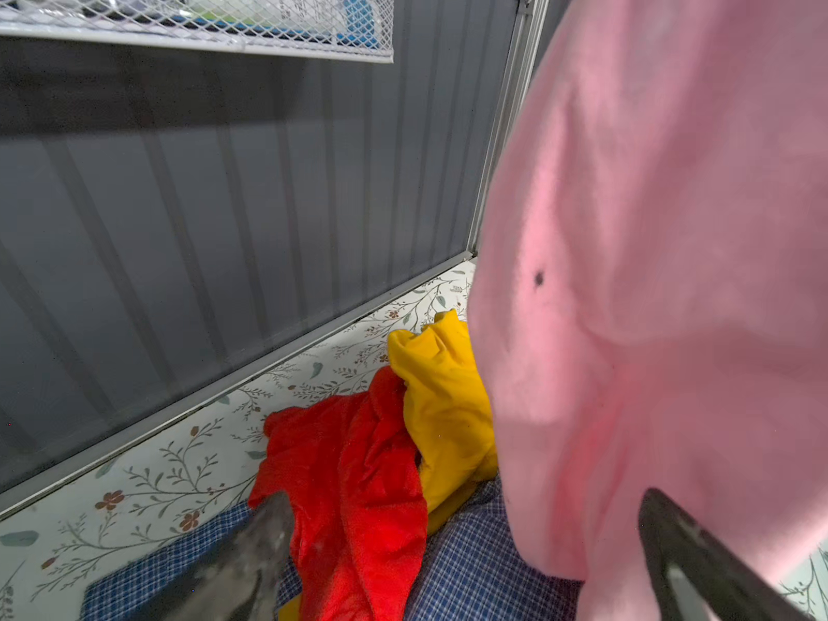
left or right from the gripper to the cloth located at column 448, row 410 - Left
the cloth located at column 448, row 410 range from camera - 304 mm
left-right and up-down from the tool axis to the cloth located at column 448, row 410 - Left 10 mm, then down 122 mm
